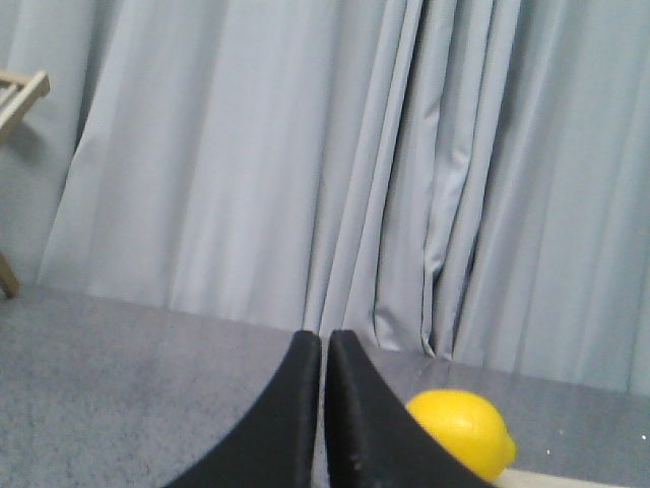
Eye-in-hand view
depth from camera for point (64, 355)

51.0 centimetres

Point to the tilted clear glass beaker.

No tilted clear glass beaker in view

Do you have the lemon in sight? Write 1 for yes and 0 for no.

1

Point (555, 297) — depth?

80.8 centimetres

